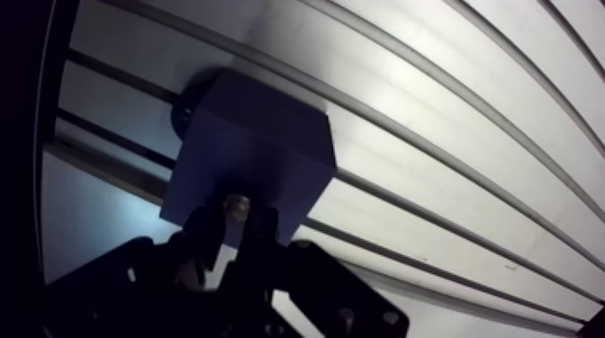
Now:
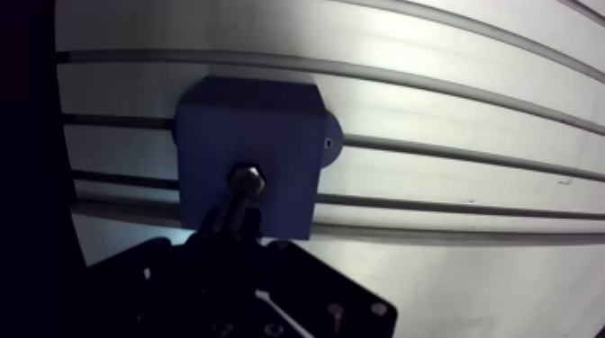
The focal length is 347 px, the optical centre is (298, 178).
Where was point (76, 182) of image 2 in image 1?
[57, 120]
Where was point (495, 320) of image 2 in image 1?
out of view
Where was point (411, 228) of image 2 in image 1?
[363, 267]
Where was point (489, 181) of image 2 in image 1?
[447, 247]
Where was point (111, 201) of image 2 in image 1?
[87, 151]
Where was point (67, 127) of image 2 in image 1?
[68, 63]
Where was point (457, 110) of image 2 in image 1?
[444, 178]
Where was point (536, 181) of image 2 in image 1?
[487, 259]
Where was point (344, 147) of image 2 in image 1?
[333, 179]
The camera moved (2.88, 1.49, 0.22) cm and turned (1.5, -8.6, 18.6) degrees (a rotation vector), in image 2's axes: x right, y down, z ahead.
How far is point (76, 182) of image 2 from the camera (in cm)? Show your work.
In image 1: (57, 120)
Lens distortion: too large to triangulate
Depth by eye ≈ 25.4 cm
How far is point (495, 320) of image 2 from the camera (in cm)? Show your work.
In image 1: out of view, so can't triangulate
Depth by eye ≈ 34.4 cm
